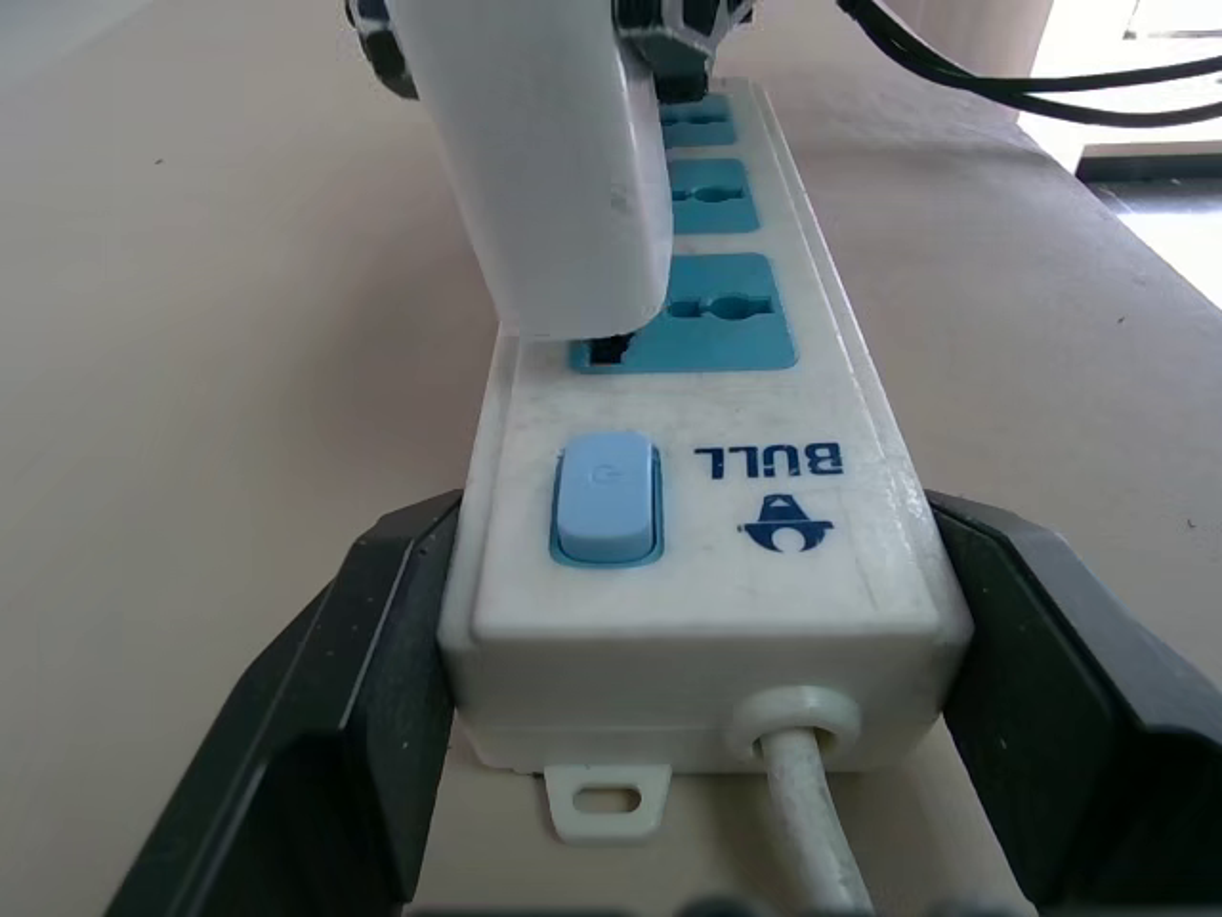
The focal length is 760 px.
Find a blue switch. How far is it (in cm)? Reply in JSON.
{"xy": [606, 501], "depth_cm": 8.7}
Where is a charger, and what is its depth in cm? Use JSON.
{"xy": [545, 172], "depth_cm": 8.2}
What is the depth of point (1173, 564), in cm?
11.9
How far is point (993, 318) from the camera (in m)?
0.17
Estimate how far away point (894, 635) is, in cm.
7.7
